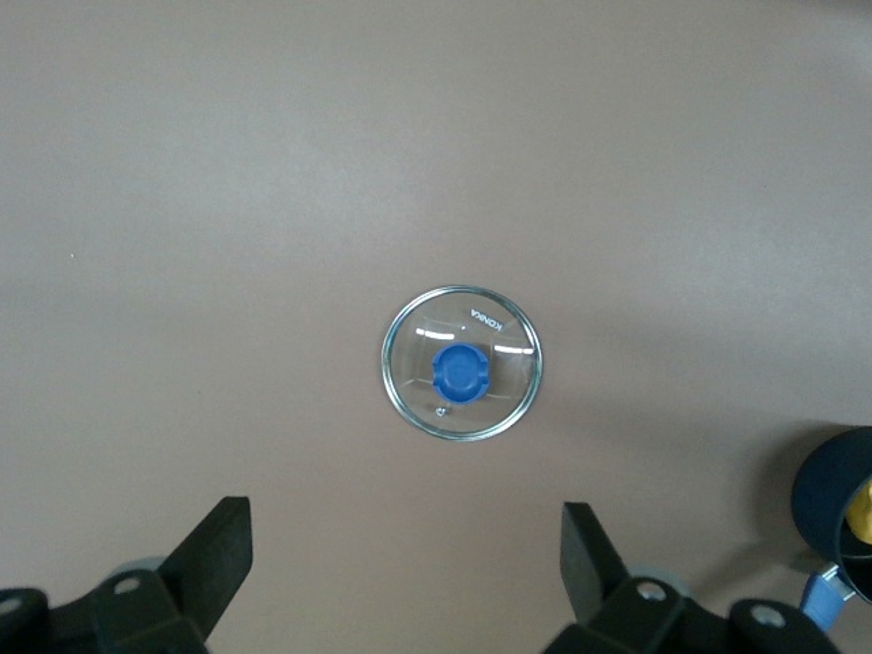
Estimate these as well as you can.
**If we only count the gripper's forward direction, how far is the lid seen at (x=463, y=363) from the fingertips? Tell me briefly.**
Something like 0.361 m.

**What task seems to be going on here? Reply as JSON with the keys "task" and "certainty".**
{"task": "possibly picking up the lid to put it on the pot", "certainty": "medium"}

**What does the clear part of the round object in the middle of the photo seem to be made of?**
Glass, or something like it

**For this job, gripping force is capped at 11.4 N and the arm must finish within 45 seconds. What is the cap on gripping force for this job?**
11.4 N

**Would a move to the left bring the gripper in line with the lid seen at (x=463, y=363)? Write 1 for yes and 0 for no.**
0

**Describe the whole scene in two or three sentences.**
A round, see-through lid with a blue knob lies on a plain, pale surface. Two black gripper fingers reach in from the bottom edge. At the right edge, partly cut off, is a dark blue pot-like container with a lighter blue handle and something yellow inside.

